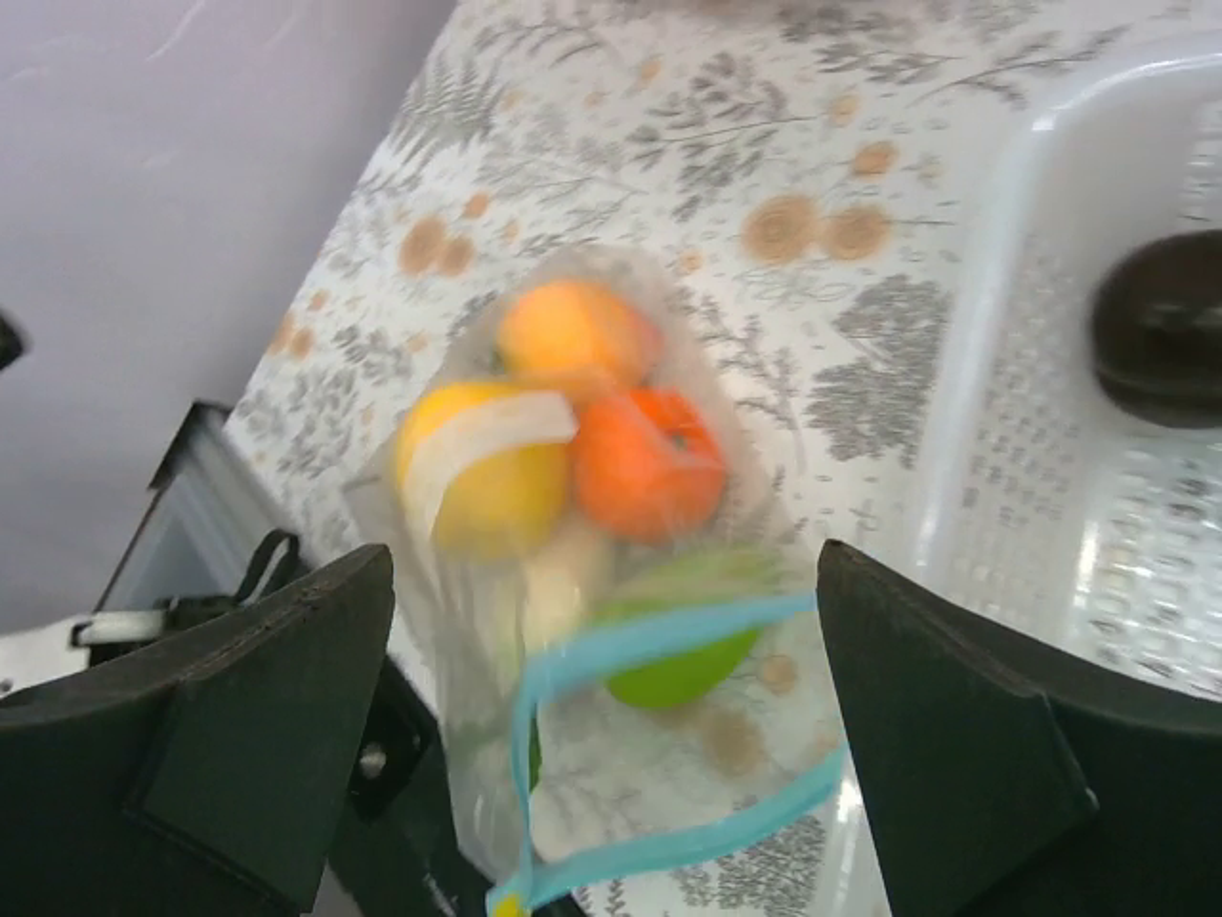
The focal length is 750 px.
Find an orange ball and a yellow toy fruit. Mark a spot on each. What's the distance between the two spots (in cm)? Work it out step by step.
Orange ball: at (646, 457), depth: about 32.3 cm
Yellow toy fruit: at (503, 495), depth: about 31.7 cm
Offset across the image: about 6.3 cm
Depth offset = 32.3 - 31.7 = 0.6 cm
Distance = sqrt(offset across the image^2 + depth offset^2) = sqrt(6.3^2 + 0.6^2) = 6.3 cm
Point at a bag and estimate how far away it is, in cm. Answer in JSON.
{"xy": [520, 549], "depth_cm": 31.6}
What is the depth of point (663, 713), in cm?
36.4
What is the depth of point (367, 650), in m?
0.134
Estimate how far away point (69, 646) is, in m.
0.374
